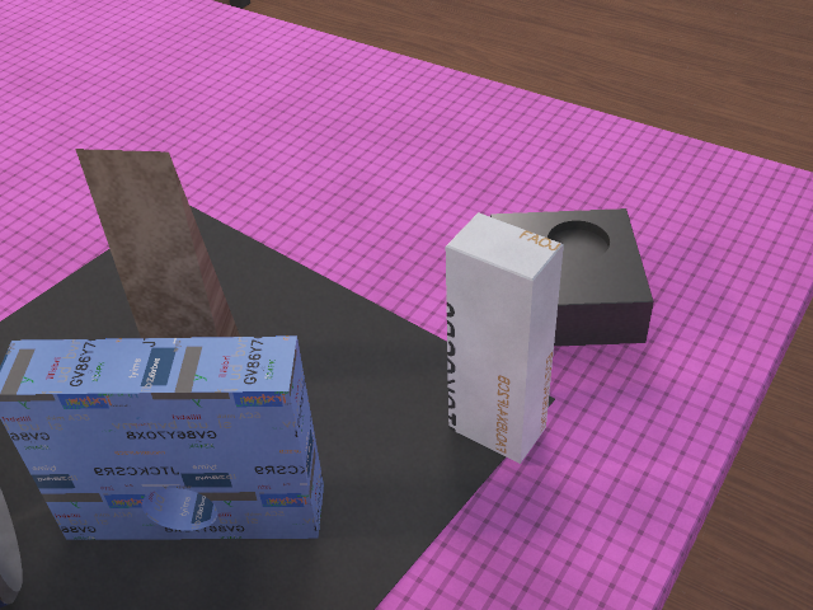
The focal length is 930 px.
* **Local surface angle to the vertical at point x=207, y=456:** 0°
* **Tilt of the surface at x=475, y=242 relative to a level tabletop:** 0°
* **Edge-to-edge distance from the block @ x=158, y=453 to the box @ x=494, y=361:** 0.077 meters
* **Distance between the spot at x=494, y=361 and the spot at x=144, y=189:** 0.191 meters
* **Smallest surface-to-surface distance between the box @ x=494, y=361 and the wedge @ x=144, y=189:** 0.133 meters
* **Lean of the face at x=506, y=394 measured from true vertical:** 0°
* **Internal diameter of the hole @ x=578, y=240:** 0.039 meters
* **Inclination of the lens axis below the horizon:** 44°
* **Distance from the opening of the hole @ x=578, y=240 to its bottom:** 0.007 meters
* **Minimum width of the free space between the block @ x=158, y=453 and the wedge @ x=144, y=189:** 0.070 meters
